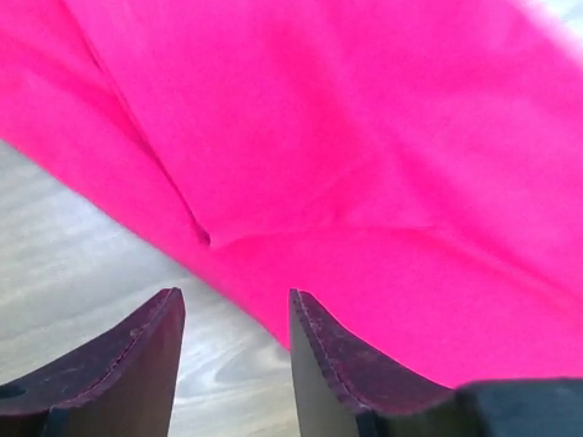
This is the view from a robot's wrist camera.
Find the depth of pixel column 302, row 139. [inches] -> Roughly 9.7 in
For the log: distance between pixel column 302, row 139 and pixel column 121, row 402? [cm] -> Roughly 18.8 cm
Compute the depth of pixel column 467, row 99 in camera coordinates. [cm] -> Roughly 25.6 cm
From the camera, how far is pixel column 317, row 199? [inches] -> Roughly 9.9 in
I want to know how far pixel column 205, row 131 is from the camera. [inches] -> Roughly 9.4 in
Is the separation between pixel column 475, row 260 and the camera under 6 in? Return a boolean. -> False
